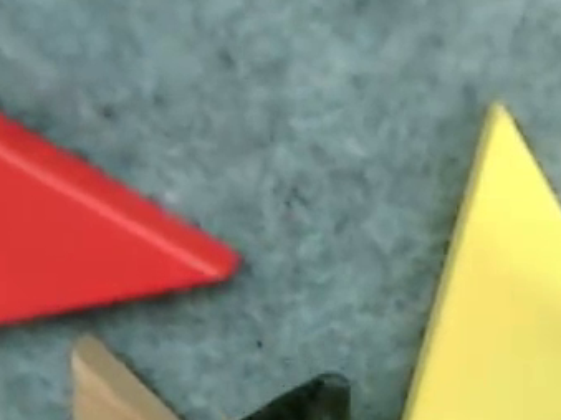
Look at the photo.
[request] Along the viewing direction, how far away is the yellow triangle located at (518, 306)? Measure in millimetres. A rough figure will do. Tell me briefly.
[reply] Depth: 101 mm.
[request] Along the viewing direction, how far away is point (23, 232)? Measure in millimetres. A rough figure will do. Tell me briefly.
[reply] Depth: 107 mm.
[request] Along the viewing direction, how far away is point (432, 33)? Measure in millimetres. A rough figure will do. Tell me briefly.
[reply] Depth: 98 mm.
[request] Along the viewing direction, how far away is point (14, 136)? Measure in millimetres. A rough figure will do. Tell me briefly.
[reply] Depth: 106 mm.
